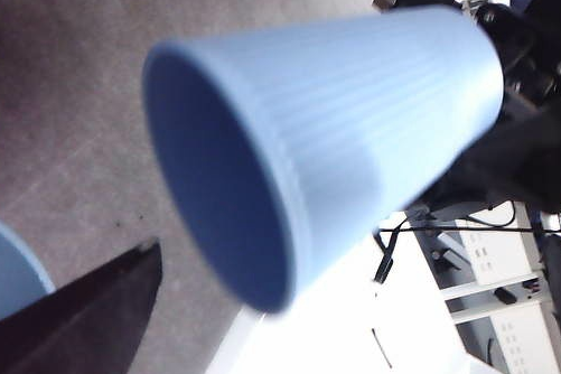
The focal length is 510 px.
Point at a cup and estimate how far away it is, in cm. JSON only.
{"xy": [324, 142], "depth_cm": 10.3}
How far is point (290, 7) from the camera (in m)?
0.459
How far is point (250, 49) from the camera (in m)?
0.105
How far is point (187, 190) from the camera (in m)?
0.120
